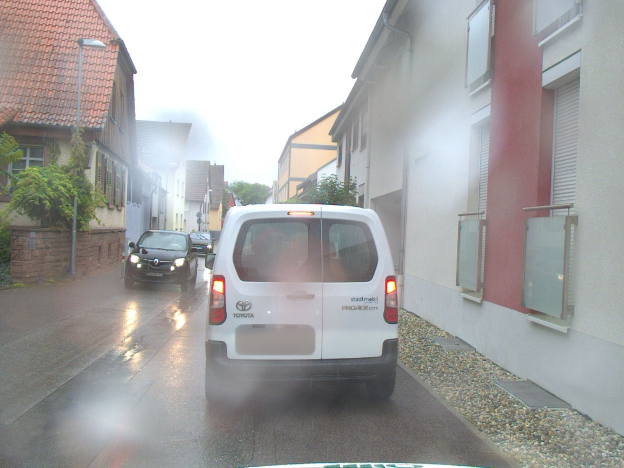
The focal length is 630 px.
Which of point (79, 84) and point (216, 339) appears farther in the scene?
point (79, 84)

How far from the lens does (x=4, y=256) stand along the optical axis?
1609cm

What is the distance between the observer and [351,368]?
5.43 m

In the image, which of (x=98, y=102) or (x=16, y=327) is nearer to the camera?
(x=16, y=327)

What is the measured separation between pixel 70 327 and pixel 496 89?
23.7ft

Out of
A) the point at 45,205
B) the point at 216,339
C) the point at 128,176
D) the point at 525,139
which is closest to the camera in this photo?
the point at 216,339

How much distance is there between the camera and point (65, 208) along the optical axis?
55.7ft

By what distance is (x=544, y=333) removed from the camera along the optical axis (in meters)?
6.56

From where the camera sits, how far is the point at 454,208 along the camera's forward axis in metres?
10.2

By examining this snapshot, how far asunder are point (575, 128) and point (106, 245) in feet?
62.5

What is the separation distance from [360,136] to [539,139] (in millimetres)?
16224

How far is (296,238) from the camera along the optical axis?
5.50 metres

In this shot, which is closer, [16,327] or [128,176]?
[16,327]

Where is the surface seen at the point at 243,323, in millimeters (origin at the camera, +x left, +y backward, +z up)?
(586, -5423, -734)

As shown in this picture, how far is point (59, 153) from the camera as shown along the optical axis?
1897 cm

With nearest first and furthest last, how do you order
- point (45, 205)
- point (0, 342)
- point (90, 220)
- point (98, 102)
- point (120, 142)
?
point (0, 342), point (45, 205), point (90, 220), point (98, 102), point (120, 142)

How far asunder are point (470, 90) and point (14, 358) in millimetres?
7156

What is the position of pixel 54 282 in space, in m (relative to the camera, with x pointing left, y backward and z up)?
(6.66, -16.62, -1.19)

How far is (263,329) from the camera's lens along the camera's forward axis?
542cm

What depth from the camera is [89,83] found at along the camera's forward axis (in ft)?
66.2

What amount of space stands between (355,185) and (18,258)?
1027 cm

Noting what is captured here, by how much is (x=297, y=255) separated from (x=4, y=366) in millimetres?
3807

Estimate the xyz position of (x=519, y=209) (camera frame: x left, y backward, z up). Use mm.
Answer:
(-2470, -7391, 279)
